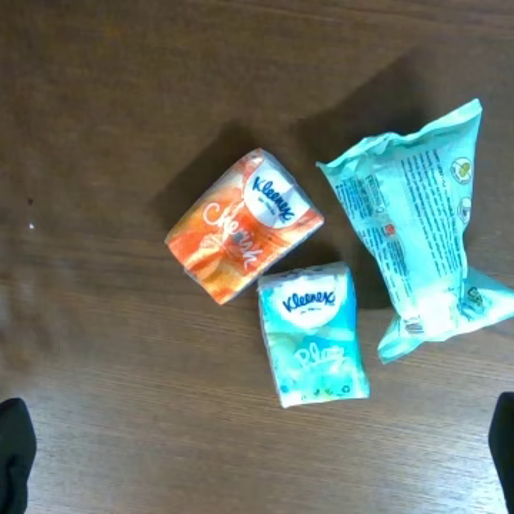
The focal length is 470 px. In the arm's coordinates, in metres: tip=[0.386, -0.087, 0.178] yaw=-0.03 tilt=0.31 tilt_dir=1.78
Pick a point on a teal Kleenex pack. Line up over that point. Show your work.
Teal Kleenex pack: pixel (307, 297)
Going straight down, the gripper lands at: (286, 273)
Gap right in the image ≈ 0.011 m
Gap up in the image ≈ -0.013 m
Image right, in the arm's axes = (cos(yaw), sin(yaw)) = (cos(-0.03), sin(-0.03)) = (1.000, -0.030)
Image up, in the arm's axes = (-sin(yaw), cos(yaw)) = (0.030, 1.000)
Move = gap right × image right + gap up × image up = 0.011 × (1.000, -0.030) + (-0.013) × (0.030, 1.000) = (0.011, -0.013) m
New position = tip + move = (0.386, -0.087) + (0.011, -0.013) = (0.397, -0.100) m
Distance to move = √(0.011² + (-0.013)²) = 0.017 m
Lined up before the move (within 0.02 m)? 0.017 < 0.02, so yes
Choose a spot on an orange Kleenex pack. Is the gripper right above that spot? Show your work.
Orange Kleenex pack: pixel (253, 216)
Going straight down, the gripper lands at: (286, 273)
Gap right in the image ≈ -0.019 m
Gap up in the image ≈ 0.030 m
Image right, in the arm's axes = (cos(yaw), sin(yaw)) = (cos(-0.03), sin(-0.03)) = (1.000, -0.030)
Image up, in the arm's axes = (-sin(yaw), cos(yaw)) = (0.030, 1.000)
Move = gap right × image right + gap up × image up = -0.019 × (1.000, -0.030) + 0.030 × (0.030, 1.000) = (-0.018, 0.031) m
New position = tip + move = (0.386, -0.087) + (-0.018, 0.031) = (0.368, -0.056) m
Distance to move = √((-0.018)² + 0.031²) = 0.036 m
Lined up (within 0.02 m)? 0.036 ≥ 0.02, so no
